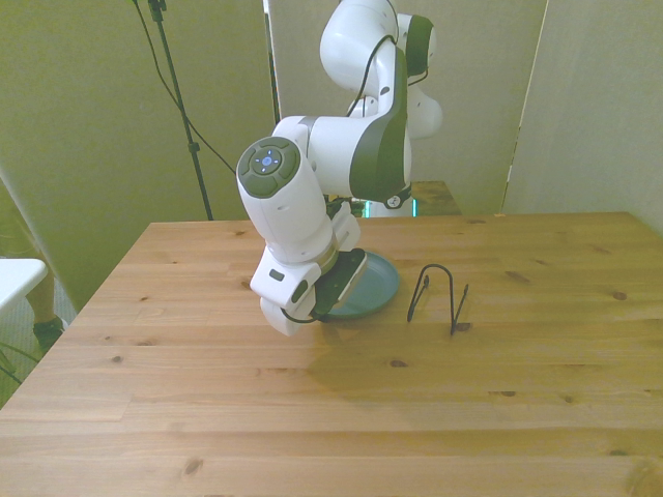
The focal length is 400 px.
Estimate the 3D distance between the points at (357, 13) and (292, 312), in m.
0.438
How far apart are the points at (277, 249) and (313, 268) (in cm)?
5.4
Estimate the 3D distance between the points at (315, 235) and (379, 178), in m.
0.099
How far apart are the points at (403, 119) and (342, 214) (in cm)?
16.1
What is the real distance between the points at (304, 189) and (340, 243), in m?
0.191
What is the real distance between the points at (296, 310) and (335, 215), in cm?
14.4
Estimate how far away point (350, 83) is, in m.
0.610
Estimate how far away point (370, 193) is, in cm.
46.7
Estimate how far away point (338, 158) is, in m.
0.459
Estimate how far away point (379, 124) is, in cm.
45.4
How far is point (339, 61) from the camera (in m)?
0.591
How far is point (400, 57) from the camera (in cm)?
55.0
